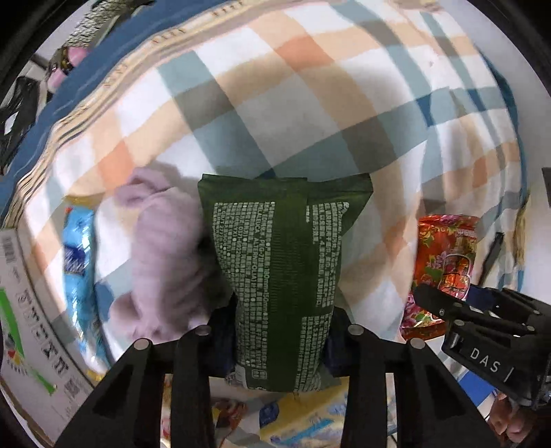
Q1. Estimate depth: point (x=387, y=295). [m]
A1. Looks like 0.137 m.

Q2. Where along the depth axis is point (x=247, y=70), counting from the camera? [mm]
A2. 103 mm.

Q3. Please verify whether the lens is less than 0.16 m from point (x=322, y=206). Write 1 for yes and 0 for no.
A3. 1

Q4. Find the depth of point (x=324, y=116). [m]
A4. It's 0.110 m away.

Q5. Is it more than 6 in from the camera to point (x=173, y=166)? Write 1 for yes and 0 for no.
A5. 0

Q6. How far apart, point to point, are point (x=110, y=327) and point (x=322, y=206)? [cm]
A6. My estimate is 17.2 cm.

